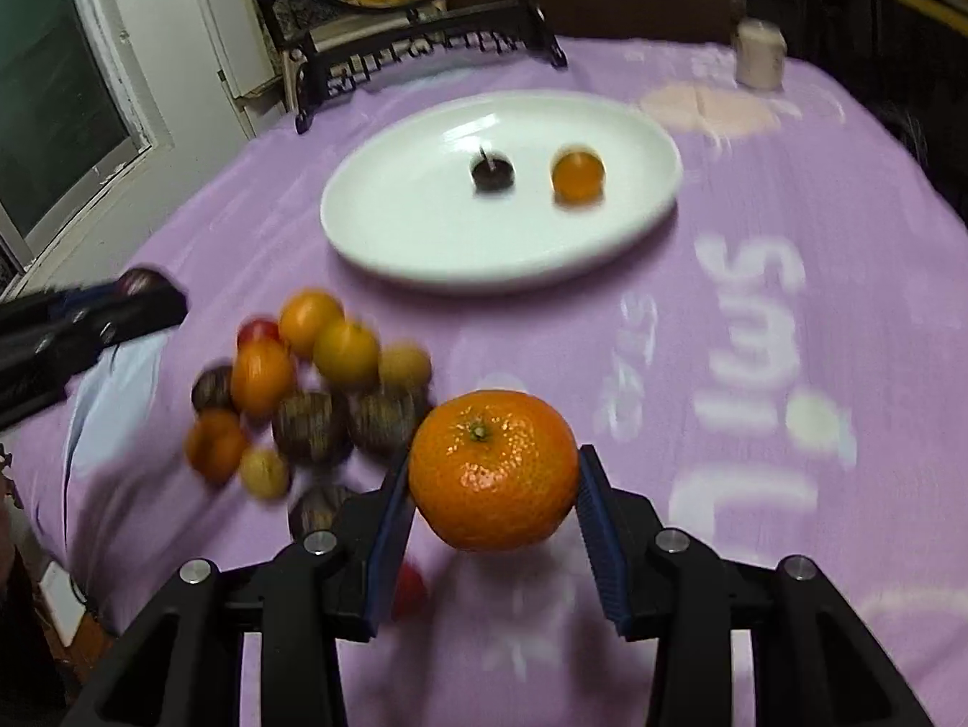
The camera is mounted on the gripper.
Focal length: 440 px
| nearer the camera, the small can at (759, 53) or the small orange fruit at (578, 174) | The small orange fruit |
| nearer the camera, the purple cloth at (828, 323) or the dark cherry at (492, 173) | The purple cloth |
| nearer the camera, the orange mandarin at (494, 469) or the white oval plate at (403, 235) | The orange mandarin |
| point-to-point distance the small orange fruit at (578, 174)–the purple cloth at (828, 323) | 17.7 cm |
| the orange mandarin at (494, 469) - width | 4.2 cm |
